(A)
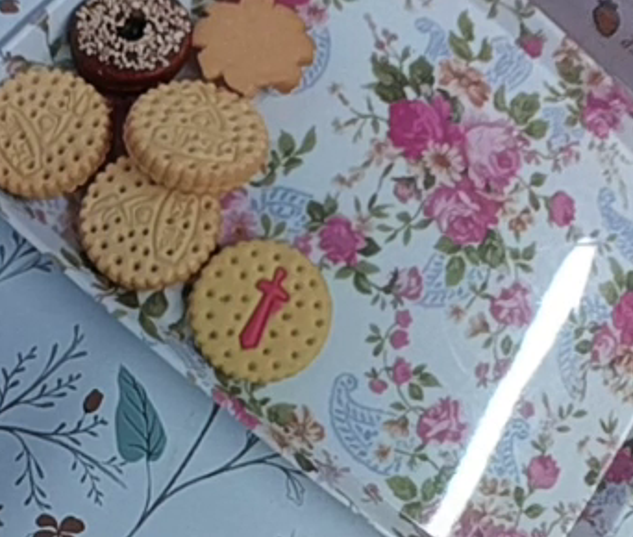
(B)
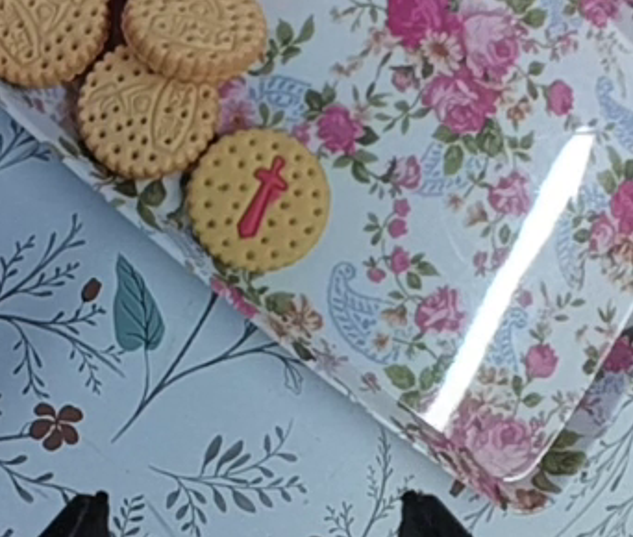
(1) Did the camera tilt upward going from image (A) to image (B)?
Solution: no
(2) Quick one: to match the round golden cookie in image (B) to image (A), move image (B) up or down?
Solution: down
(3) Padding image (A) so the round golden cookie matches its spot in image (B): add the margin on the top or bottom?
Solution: bottom
